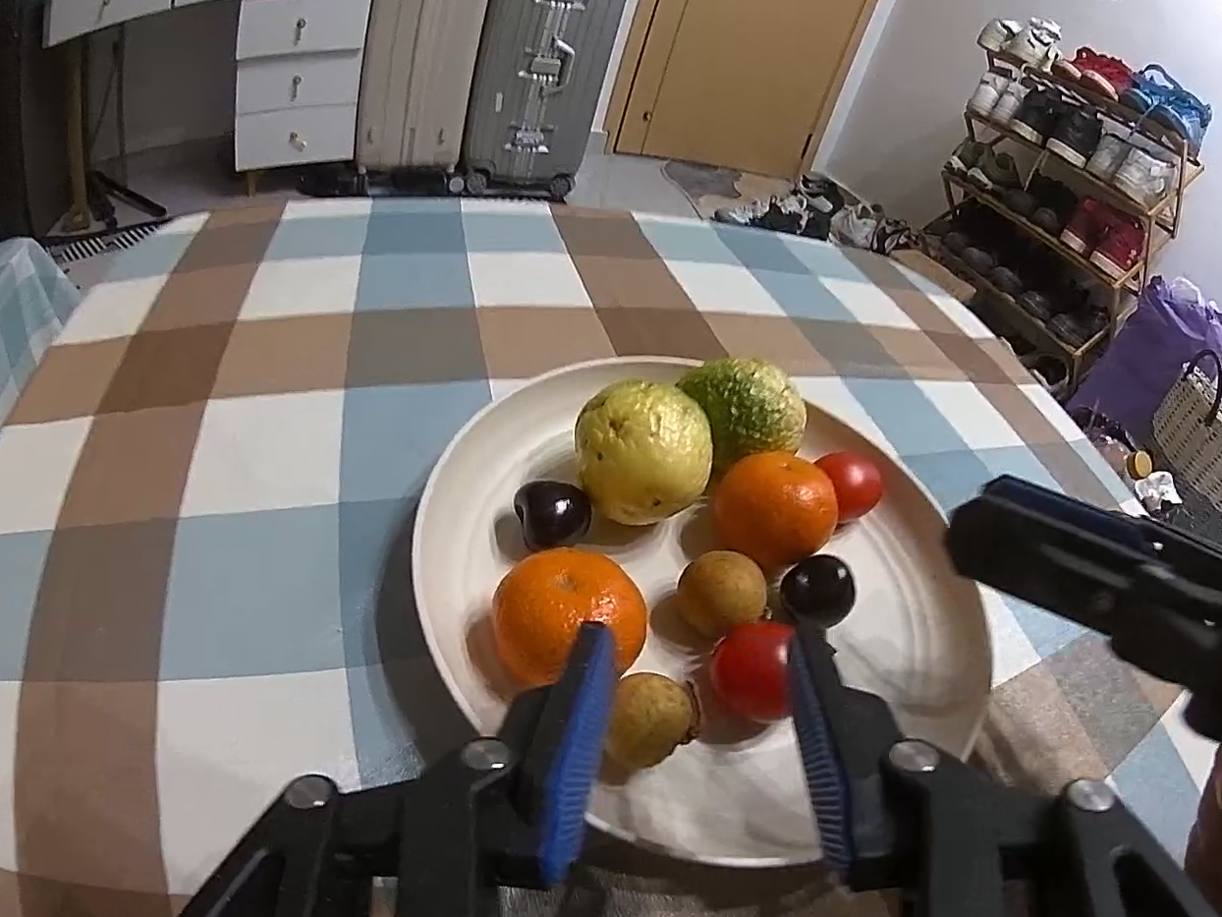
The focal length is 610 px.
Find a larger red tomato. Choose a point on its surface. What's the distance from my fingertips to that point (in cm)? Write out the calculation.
Where the fingertips would meet: at (699, 641), depth ≈ 13.1 cm
Larger red tomato: at (855, 483), depth ≈ 26.4 cm
Forward = object depth − fingertip depth = 26.4 − 13.1 = 13.3 cm
Right of the fingertips ≈ 6.9 cm
Down from the fingertips ≈ -3.5 cm
Straight-line distance = √(forward² + right² + down²) = √(13.3² + 6.9² + (-3.5)²) = 15.4 cm
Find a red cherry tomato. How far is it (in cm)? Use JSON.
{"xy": [753, 669], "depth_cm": 18.1}
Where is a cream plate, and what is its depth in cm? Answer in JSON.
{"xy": [442, 497], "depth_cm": 19.6}
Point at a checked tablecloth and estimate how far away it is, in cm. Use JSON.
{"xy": [226, 458], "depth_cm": 20.0}
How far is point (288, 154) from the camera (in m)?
1.24
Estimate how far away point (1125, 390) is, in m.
1.30
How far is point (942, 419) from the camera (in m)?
0.39
